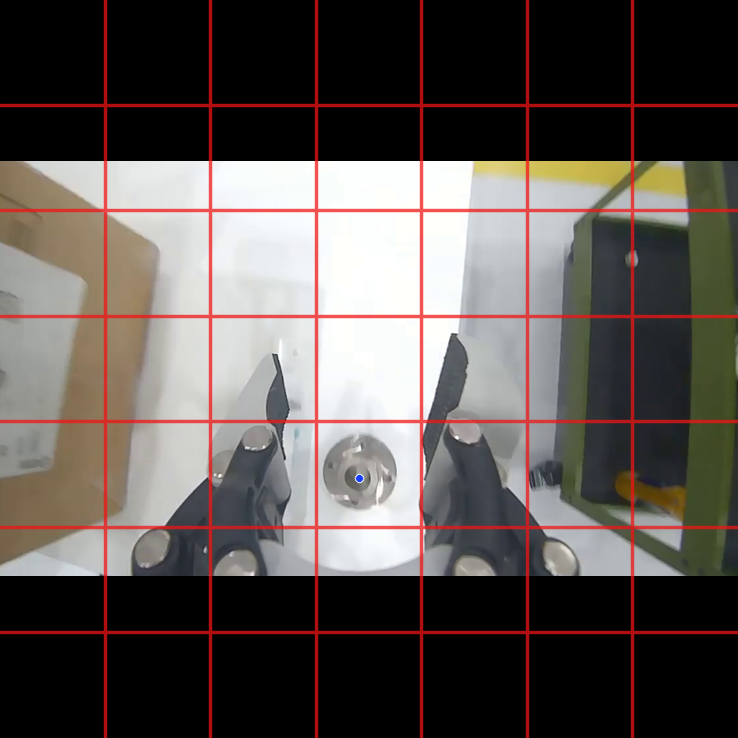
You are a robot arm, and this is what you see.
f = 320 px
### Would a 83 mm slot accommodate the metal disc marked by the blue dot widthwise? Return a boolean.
True

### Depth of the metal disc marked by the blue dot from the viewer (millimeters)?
243 mm.

